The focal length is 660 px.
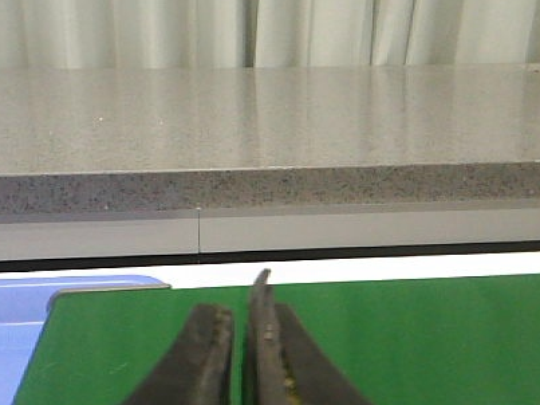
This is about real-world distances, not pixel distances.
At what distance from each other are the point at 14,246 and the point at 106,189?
0.106 m

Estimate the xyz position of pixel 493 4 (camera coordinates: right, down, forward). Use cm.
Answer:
(41.2, -36.5, 123.4)

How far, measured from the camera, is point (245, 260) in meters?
0.640

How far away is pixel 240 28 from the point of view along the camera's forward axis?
3.856 feet

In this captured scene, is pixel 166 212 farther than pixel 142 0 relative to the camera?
No

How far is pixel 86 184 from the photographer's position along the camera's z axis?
0.588 metres

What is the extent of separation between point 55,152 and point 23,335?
0.213m

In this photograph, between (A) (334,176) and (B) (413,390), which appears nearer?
(B) (413,390)

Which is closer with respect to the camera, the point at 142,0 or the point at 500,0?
the point at 142,0

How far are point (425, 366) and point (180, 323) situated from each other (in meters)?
0.143

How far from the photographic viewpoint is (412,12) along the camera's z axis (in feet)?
3.951

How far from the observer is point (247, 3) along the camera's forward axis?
3.874 feet

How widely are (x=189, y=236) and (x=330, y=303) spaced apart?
23.6 centimetres

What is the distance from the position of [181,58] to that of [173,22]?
6.7 centimetres

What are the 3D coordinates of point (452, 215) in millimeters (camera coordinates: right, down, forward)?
(176, 12, 646)

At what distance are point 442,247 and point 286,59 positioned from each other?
66.6 centimetres

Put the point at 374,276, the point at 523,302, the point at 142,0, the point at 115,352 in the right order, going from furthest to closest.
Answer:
the point at 142,0, the point at 374,276, the point at 523,302, the point at 115,352

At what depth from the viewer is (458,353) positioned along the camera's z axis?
1.213ft

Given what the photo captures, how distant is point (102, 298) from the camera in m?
0.421

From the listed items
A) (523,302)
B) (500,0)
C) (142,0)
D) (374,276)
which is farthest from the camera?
(500,0)

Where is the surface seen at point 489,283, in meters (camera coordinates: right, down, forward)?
(0.147, 0.054, 0.449)

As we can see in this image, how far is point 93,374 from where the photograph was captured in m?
0.347

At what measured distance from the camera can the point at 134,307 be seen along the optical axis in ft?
1.353
